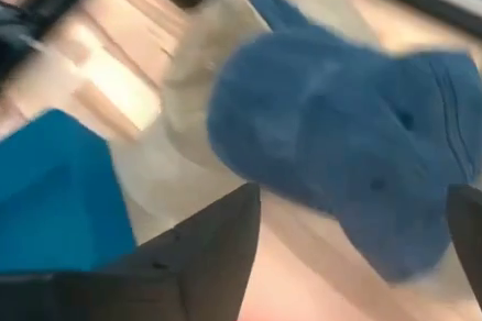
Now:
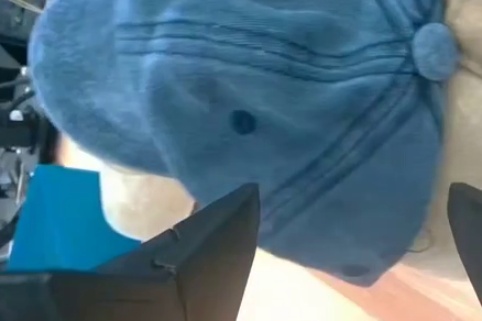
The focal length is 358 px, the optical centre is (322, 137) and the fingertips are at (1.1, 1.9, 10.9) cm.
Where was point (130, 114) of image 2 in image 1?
[278, 140]
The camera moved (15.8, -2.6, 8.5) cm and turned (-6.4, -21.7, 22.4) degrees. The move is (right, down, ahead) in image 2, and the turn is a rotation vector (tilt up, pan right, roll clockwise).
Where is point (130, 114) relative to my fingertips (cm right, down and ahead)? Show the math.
Same point in image 1: (278, 140)
Lens distortion: small
Corrected for the turn = (278, 140) rotated by (6.4, 21.7, -22.4) degrees = (409, 90)
Shift in x = 409 - 130 = 279 px
Pixels from centre = 409 - 322 = 87 px
Depth = (focal length * move right - pixels from centre * move ahead) / shift = (358 * 15.8 - 87 * 8.5) / 279 = (5656.4 - 739.5) / 279 = 4916.9 / 279 = 17.6 cm
Right of the camera = (x - centre x) * depth / focal length = (130 - 322) * 17.6 / 358 = -9.4 cm
Down from the camera = (y - centre y) * depth / focal length = (114 - 137) * 17.6 / 358 = -1.1 cm
Offset = (right, down, depth) - fingertips = (-9.4, -1.1, 17.6) - (1.1, 1.9, 10.9) = (-10.5, -3.0, 6.7) cm
Between the fingers? no
